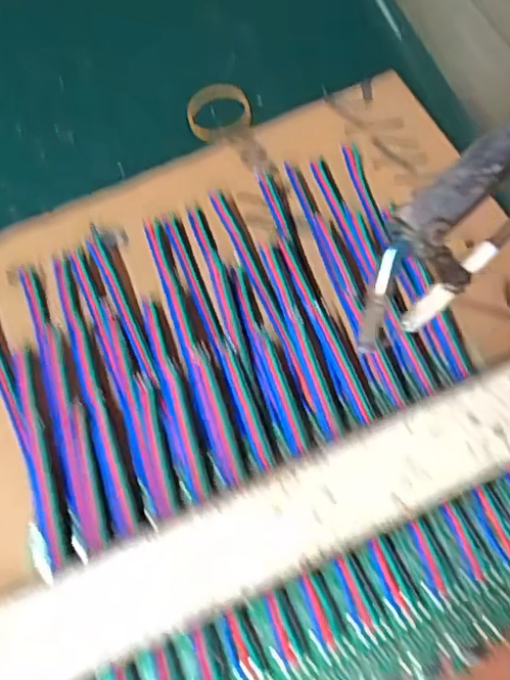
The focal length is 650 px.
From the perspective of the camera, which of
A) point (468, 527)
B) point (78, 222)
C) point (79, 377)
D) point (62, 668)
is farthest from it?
point (78, 222)

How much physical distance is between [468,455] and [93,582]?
113 mm

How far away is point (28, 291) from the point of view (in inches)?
9.86

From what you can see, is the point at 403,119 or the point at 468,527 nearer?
the point at 468,527

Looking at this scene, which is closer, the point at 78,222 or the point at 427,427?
the point at 427,427

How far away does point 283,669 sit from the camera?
7.84 inches

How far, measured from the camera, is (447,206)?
0.501 ft

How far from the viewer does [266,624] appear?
0.666 feet

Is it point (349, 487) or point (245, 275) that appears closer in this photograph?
point (349, 487)

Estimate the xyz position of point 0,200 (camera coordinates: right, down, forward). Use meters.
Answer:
(-0.128, -0.071, 0.319)

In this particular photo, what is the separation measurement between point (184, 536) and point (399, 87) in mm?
201

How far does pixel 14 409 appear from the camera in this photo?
231 millimetres

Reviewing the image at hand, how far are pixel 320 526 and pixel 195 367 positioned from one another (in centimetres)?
7.1

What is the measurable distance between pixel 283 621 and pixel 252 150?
0.175 metres

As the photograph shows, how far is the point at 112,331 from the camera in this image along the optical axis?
0.788 ft

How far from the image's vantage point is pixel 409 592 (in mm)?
202

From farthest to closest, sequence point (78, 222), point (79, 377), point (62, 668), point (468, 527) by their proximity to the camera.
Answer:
point (78, 222)
point (79, 377)
point (468, 527)
point (62, 668)

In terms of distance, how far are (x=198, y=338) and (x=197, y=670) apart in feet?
0.332

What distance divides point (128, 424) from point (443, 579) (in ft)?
0.361

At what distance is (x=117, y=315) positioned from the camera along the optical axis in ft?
0.794

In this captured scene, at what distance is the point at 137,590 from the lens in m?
0.190

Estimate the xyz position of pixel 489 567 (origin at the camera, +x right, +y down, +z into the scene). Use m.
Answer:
(0.070, 0.067, 0.203)

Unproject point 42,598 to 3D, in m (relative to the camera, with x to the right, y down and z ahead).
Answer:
(-0.059, 0.071, 0.193)
